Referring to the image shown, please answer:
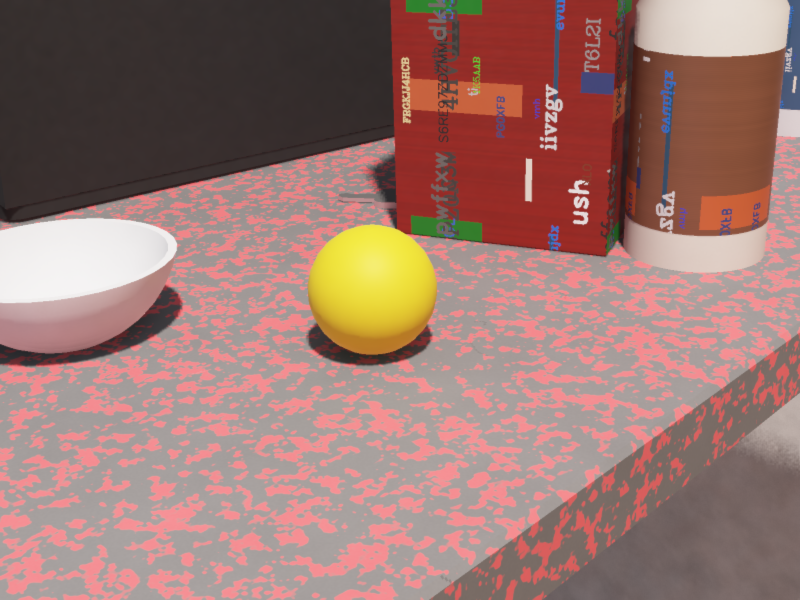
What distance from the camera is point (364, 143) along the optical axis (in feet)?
2.072

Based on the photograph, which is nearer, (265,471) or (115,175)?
(265,471)

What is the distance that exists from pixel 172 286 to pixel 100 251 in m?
0.031

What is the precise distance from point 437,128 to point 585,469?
0.199m

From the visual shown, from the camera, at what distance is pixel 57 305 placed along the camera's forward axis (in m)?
0.356

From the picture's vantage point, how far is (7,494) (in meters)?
0.303

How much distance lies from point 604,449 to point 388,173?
28.8 cm

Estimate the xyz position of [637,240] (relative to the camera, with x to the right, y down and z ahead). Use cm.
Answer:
(9.5, -2.4, 45.0)

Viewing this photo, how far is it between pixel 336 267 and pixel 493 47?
136 millimetres

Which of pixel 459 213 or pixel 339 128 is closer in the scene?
pixel 459 213

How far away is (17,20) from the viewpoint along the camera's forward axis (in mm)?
481

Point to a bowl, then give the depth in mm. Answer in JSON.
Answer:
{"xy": [74, 270], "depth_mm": 426}

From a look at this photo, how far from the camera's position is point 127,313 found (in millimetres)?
376

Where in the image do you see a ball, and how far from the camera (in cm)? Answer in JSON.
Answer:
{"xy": [372, 289], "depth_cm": 35.2}

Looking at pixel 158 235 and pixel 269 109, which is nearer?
pixel 158 235

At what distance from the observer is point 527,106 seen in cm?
44.6

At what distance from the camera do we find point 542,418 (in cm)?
33.4

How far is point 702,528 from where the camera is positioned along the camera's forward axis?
3.717ft

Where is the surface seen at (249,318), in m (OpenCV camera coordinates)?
(-0.054, 0.007, 0.409)
